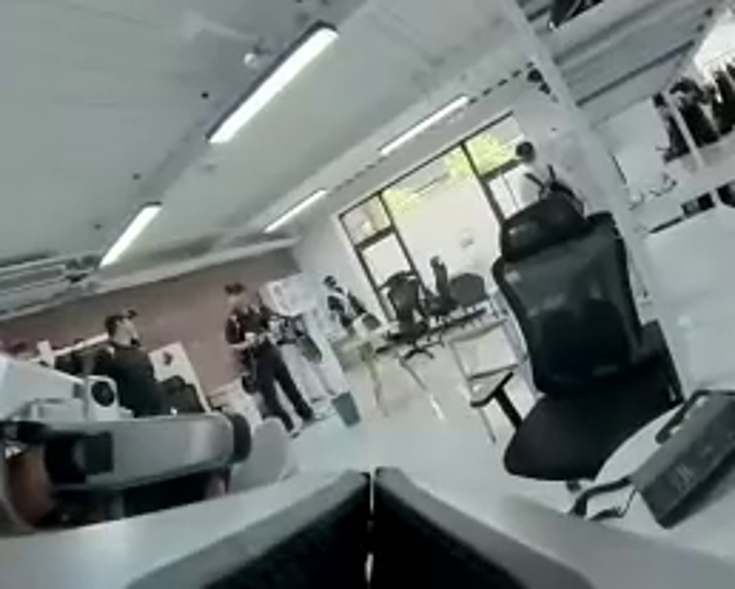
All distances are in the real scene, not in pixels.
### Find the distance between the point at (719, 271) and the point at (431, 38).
10.5 ft.

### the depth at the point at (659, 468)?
1.7 ft.

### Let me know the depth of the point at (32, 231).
11.4 ft.

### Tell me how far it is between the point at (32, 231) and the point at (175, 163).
5.2 ft.

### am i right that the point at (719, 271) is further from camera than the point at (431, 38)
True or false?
False.

